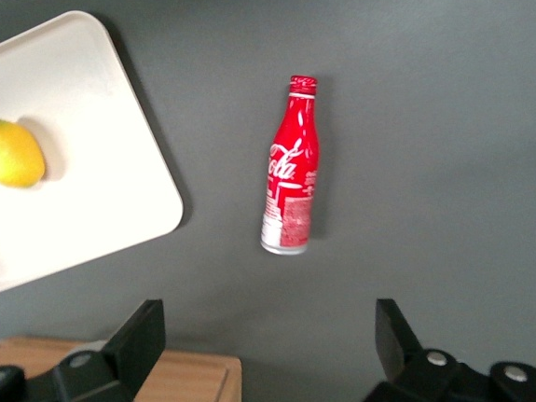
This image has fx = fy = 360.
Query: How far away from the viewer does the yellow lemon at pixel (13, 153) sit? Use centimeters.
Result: Approximately 39.0 centimeters
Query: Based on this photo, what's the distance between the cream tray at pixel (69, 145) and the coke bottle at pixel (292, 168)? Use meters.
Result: Approximately 0.274 meters
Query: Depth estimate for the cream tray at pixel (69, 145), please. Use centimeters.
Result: Approximately 42.3 centimeters
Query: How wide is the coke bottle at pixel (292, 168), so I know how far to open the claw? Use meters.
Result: Approximately 0.049 meters
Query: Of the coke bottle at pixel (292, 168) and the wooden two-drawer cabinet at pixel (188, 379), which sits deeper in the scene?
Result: The wooden two-drawer cabinet
